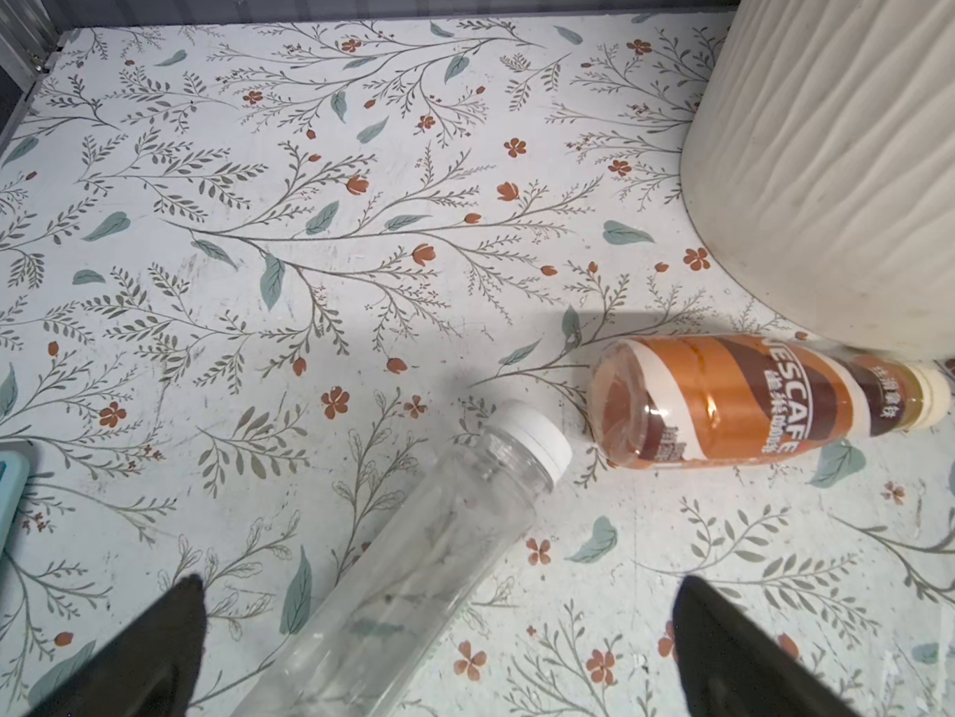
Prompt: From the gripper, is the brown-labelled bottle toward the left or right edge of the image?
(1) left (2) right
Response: (2)

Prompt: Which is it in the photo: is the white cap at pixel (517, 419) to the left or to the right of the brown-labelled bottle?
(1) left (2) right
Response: (1)

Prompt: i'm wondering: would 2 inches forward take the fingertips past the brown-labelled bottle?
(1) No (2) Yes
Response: (1)

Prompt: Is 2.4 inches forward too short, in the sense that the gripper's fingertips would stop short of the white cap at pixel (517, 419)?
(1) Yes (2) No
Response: (1)

